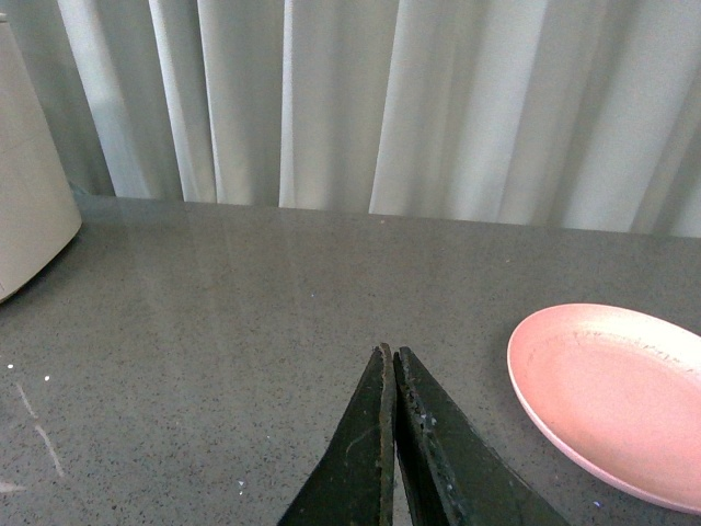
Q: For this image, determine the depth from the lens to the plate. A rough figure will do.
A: roughly 399 mm
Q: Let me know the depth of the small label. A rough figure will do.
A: not found
